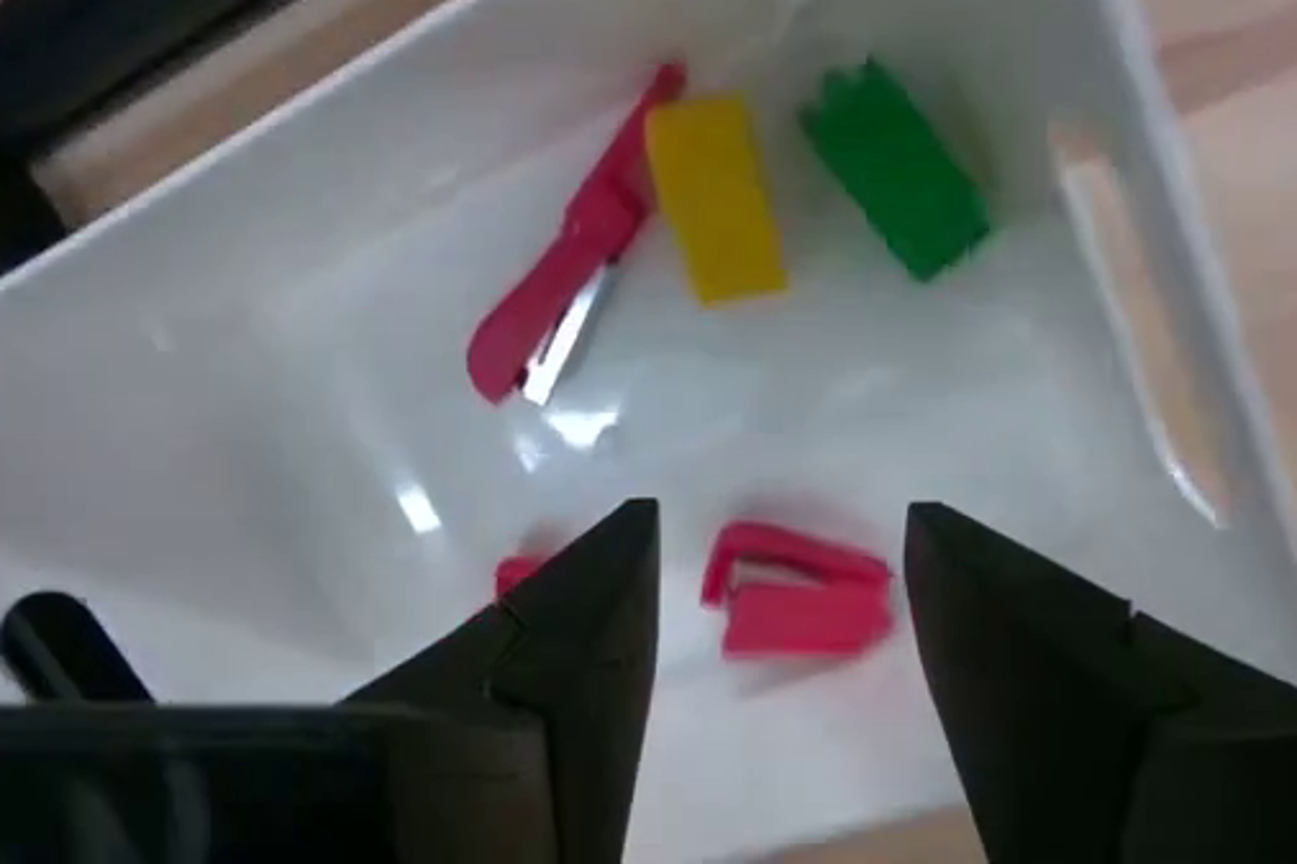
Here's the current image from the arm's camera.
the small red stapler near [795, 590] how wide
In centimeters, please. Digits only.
2.9

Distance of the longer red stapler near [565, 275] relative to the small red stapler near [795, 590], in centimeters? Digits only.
8.3

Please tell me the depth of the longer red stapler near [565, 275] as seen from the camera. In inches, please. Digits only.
6.6

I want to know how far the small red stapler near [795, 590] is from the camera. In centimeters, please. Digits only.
18.0

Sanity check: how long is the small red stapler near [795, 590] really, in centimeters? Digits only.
4.1

